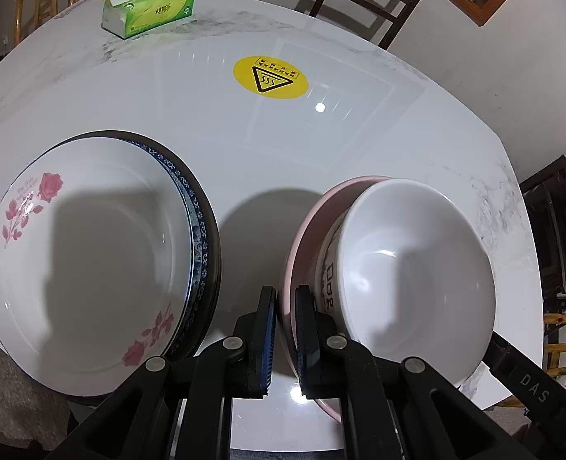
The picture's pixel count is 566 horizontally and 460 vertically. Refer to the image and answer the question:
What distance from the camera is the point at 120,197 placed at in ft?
0.518

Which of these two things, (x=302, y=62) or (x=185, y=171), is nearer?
(x=185, y=171)

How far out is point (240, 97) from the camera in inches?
9.77

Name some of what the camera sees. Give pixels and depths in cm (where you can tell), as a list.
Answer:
- white bowl (418, 278): 15.4 cm
- yellow heat-warning sticker (271, 77): 27.7 cm
- pink bowl (311, 221): 12.5 cm
- marbled white worktop (373, 146): 28.1 cm
- green tissue box (148, 10)

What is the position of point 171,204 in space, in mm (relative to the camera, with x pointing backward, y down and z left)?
(-147, -16, 69)

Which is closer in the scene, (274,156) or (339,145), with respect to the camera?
(274,156)

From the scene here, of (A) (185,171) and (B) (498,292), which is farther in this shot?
(B) (498,292)

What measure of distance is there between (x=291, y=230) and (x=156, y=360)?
0.155 metres

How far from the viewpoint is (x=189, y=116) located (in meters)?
0.219

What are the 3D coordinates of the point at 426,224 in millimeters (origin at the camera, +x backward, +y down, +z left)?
(-143, -3, -91)

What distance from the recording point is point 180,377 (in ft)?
0.208

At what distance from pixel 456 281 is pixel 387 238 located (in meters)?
0.060

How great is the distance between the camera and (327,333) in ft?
0.275

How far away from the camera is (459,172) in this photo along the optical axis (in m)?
0.340

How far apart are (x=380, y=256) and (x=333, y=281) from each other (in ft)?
0.241

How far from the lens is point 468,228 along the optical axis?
0.435ft

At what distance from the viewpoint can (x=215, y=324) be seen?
16.2 cm

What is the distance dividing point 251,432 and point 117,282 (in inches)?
5.59
